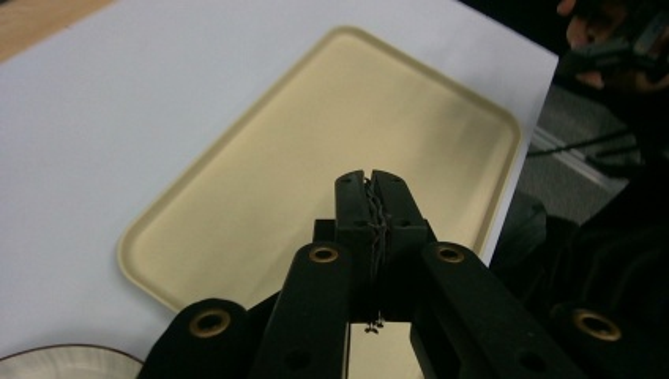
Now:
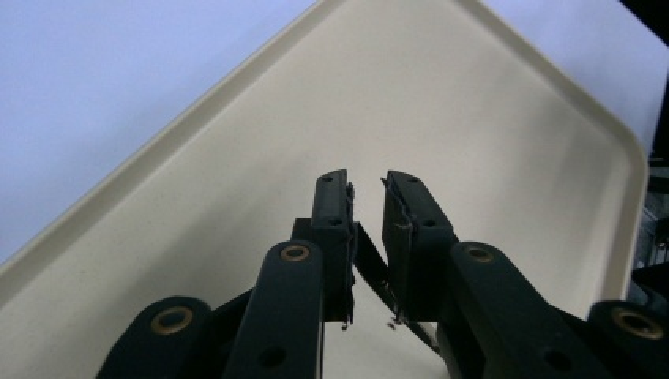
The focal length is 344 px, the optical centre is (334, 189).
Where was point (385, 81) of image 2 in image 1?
[336, 102]
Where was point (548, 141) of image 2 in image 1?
[449, 125]
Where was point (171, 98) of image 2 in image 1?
[217, 124]
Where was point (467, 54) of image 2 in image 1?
[390, 80]
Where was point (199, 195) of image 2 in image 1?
[235, 168]
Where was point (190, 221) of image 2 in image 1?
[232, 180]
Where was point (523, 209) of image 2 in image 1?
[429, 165]
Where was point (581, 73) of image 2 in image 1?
[478, 81]
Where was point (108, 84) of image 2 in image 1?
[187, 121]
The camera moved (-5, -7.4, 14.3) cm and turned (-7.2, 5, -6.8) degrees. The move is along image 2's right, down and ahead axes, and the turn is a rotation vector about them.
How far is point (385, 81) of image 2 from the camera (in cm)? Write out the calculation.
Same point in image 1: (336, 102)
Lens distortion: small
Without the rotation = (336, 102) rotated by (7.2, -5, 6.8) degrees = (319, 53)
Shift in x = 319 − 385 = -66 px
Pixels from centre = 319 − 334 = -15 px
Depth = (focal length × move right − pixels from centre × move ahead) ÷ shift = (344 × (-5) − (-15) × 14.3) ÷ (-66) = (-1720 − (-214.5)) ÷ (-66) = -1505.5 ÷ (-66) = 22.8 cm
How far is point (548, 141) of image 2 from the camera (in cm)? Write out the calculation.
Same point in image 1: (449, 125)
Lens distortion: small
Without the rotation = (449, 125) rotated by (7.2, -5, 6.8) degrees = (429, 94)
Shift in x = 429 − 548 = -119 px
Pixels from centre = 429 − 334 = 95 px
Depth = (focal length × move right − pixels from centre × move ahead) ÷ shift = (344 × (-5) − 95 × 14.3) ÷ (-119) = (-1720 − 1358.5) ÷ (-119) = -3078.5 ÷ (-119) = 25.9 cm
